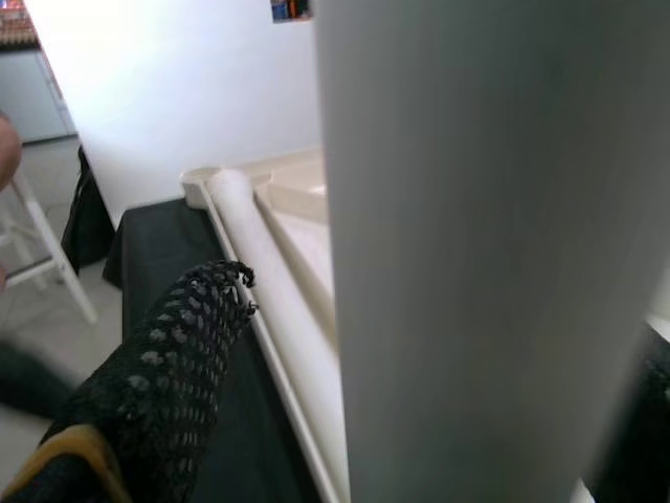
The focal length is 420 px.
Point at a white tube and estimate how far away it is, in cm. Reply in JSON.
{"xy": [249, 245], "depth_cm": 31.6}
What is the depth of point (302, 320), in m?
0.236
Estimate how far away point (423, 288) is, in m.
0.063
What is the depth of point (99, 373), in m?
0.061
